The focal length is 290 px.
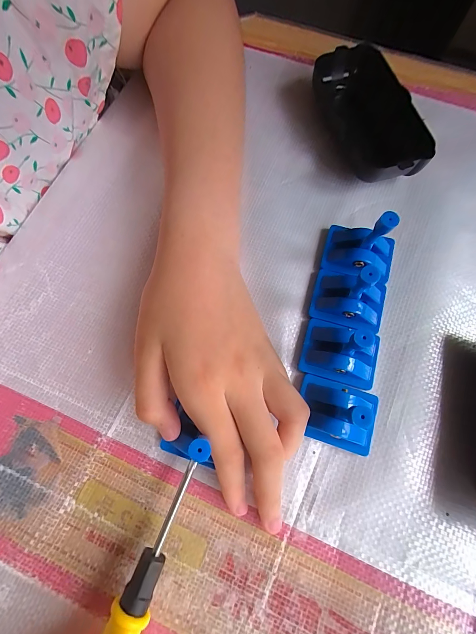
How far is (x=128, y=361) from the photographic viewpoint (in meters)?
0.18

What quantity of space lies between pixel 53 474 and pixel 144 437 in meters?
0.05

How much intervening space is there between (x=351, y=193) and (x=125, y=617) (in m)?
0.27

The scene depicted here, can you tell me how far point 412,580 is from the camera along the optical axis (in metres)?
0.15

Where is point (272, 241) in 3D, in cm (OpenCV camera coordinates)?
(2.4, -5.3, 20.5)

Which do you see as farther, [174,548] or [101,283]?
[101,283]

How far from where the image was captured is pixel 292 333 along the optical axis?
18.7 centimetres

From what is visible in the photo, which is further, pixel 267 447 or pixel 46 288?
pixel 46 288

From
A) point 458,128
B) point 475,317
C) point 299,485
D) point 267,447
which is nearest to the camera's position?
point 267,447

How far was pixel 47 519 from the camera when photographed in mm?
158

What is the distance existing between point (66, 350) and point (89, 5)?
0.20 m

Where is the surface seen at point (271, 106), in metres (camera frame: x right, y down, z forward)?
(0.027, -0.173, 0.242)

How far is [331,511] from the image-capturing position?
6.24 inches

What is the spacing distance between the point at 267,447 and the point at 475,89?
0.34 metres

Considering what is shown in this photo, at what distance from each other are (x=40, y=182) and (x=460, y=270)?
1.003 ft

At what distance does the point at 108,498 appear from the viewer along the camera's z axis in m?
0.16

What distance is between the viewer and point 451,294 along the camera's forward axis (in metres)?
0.19

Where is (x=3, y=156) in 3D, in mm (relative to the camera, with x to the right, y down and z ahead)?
(-149, -101, 186)

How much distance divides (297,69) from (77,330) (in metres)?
0.28

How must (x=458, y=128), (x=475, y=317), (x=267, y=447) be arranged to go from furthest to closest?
(x=458, y=128)
(x=475, y=317)
(x=267, y=447)

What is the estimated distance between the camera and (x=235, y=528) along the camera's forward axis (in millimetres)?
157

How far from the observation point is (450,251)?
0.20 m
